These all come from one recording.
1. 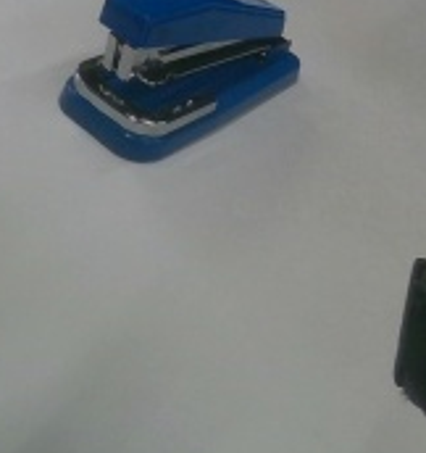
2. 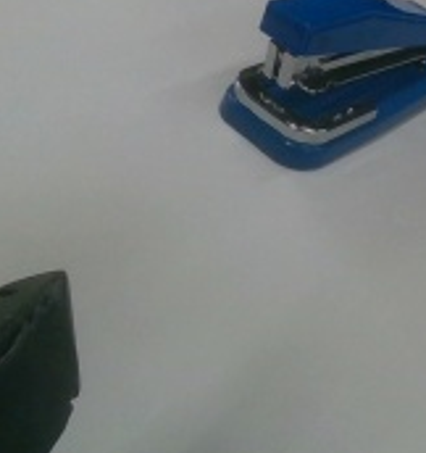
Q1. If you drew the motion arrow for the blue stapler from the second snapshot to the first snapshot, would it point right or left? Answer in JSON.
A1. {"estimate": "left"}

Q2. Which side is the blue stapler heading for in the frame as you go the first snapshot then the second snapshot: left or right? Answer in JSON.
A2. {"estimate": "right"}

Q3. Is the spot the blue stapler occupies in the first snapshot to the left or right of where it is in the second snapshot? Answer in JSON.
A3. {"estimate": "left"}

